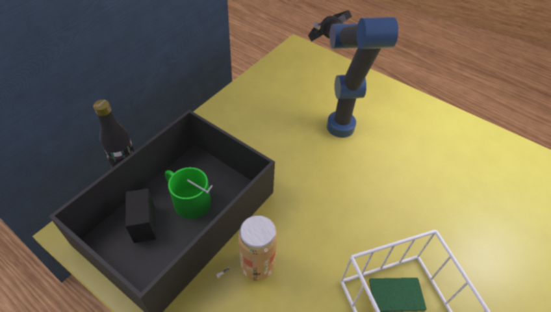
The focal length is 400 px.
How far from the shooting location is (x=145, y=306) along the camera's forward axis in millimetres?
710

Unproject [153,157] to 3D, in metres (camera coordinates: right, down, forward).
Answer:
(-0.285, 0.004, 0.939)

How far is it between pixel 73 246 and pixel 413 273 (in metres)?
0.719

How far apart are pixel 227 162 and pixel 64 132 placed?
1.803 feet

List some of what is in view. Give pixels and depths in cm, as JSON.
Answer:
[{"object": "bottle", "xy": [112, 134], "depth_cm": 85.5}, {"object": "sponge", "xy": [397, 294], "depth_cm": 79.7}, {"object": "box", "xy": [140, 216], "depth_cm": 82.9}, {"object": "jar", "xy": [257, 247], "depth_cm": 71.6}]

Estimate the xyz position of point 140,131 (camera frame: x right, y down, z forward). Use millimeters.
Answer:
(-497, -89, 1471)

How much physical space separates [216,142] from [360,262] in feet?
1.426

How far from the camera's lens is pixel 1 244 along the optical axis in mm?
1616

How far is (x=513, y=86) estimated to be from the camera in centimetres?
237.8

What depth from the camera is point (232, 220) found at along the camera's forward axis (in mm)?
845

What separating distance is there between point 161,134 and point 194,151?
0.136 meters

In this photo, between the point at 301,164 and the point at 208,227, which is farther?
the point at 301,164

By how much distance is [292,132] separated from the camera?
43.37 inches

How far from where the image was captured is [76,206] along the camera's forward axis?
0.810 m

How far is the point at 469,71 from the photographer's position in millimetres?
2449

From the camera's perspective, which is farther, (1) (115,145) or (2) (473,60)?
(2) (473,60)

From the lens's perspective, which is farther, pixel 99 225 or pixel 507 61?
pixel 507 61

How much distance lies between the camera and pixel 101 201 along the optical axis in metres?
0.865
